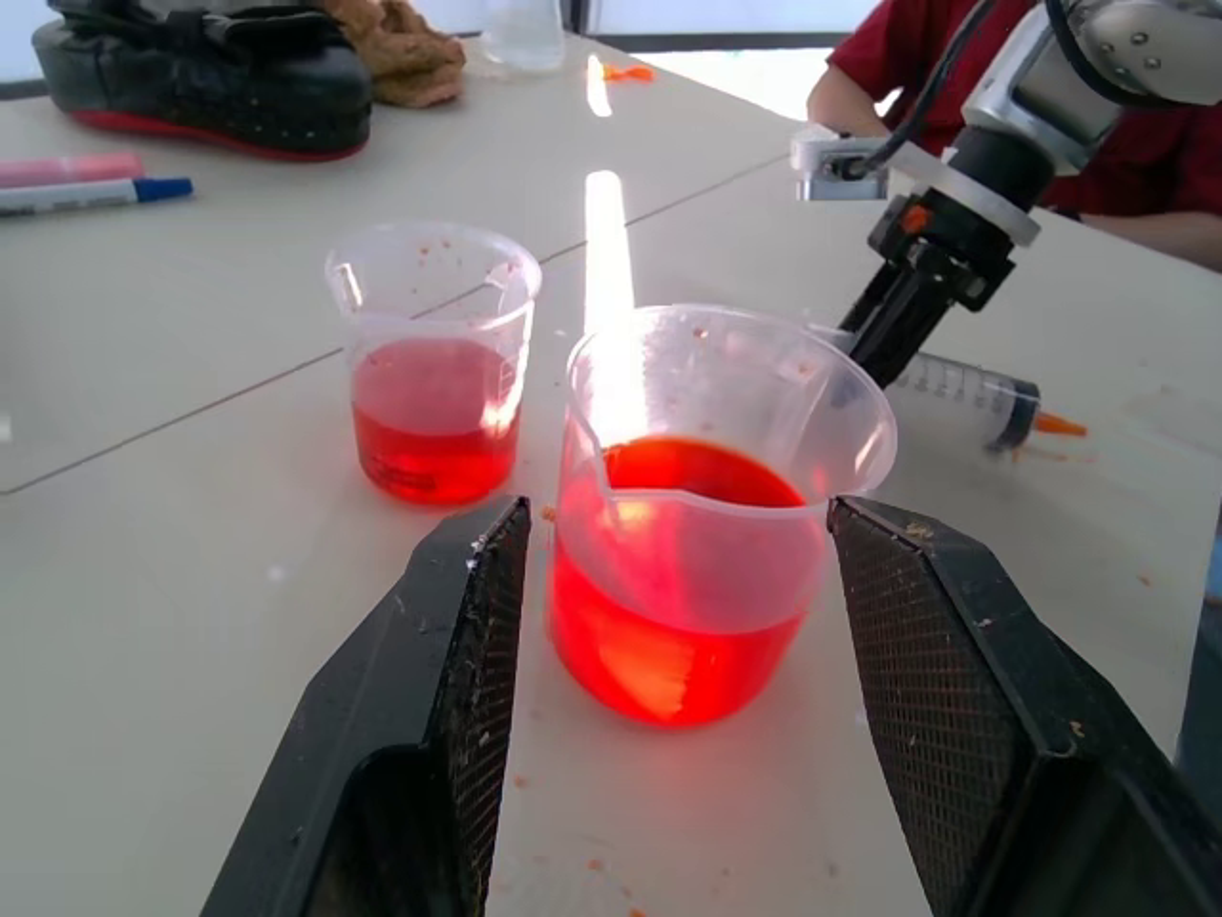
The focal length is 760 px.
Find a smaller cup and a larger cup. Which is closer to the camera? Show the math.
Smaller cup: pixel (432, 356), depth ≈ 25.9 cm
Larger cup: pixel (711, 503), depth ≈ 17.9 cm
Compare the depths: 17.9 < 25.9
Answer: larger cup
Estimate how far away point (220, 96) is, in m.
0.480
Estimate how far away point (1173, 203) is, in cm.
90.2
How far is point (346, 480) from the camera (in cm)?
30.4
